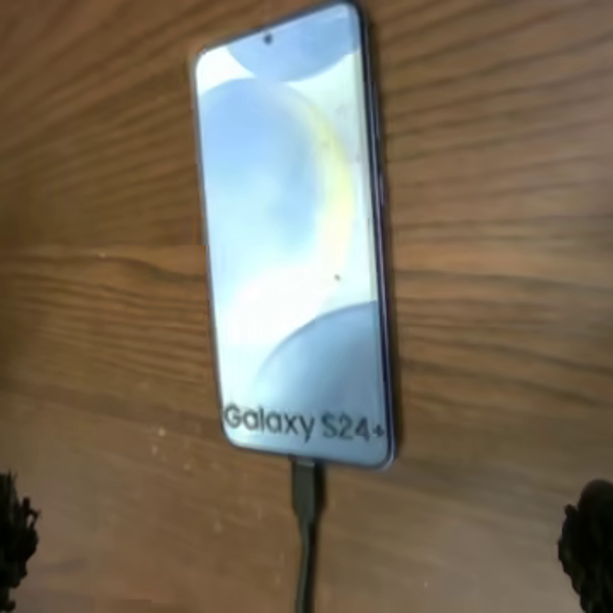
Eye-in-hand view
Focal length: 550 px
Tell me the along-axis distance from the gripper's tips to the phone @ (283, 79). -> about 13.7 centimetres
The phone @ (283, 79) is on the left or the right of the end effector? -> left
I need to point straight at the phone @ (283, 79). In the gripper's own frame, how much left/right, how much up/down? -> left by 1.0 centimetres; up by 6.2 centimetres
